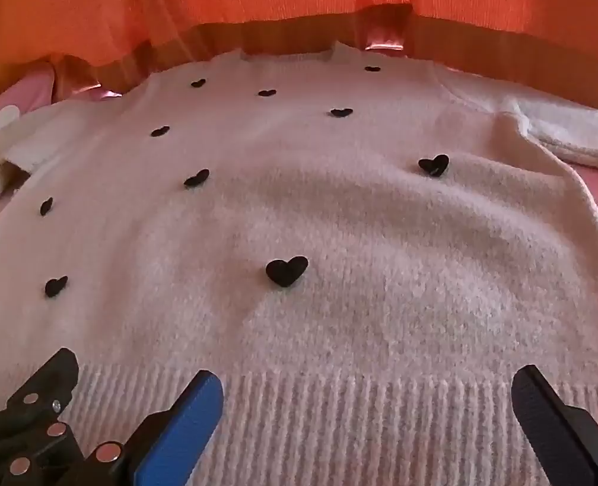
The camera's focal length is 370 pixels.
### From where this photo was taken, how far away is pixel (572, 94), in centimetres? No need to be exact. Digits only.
33

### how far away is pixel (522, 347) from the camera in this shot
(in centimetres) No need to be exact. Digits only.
13

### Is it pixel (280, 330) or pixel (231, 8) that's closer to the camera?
pixel (280, 330)

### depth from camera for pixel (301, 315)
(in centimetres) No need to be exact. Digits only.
16

